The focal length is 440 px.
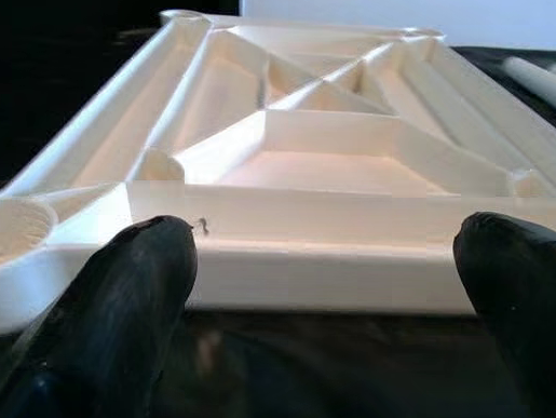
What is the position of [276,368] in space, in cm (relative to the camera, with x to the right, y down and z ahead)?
(0.0, 5.6, 15.1)

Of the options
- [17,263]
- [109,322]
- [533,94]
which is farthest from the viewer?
[533,94]

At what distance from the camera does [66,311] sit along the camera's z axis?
0.062m

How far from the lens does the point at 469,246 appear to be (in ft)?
0.313

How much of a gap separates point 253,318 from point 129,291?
0.104 meters

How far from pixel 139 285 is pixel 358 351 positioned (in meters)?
0.105

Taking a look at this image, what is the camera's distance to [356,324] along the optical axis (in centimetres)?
16.5

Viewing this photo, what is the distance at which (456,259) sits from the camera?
0.336ft

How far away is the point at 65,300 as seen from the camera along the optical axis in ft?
0.211

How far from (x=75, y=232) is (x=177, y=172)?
0.060m

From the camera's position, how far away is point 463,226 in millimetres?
99

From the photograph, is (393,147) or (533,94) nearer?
(393,147)

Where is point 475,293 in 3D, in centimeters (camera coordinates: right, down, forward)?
(4.3, 1.8, 9.2)

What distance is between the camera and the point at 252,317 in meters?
0.169

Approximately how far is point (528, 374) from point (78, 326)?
7.3 cm

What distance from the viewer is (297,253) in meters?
0.157

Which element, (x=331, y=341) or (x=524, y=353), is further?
(x=331, y=341)

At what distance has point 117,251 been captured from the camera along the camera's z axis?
0.075 m

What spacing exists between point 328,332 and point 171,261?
0.092 meters

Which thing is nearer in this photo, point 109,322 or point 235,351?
point 109,322

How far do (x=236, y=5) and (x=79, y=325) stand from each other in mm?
707

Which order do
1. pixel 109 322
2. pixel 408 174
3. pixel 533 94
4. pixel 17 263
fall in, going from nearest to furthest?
pixel 109 322, pixel 17 263, pixel 408 174, pixel 533 94

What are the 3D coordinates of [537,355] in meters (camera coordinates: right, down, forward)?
(0.043, 0.024, 0.070)
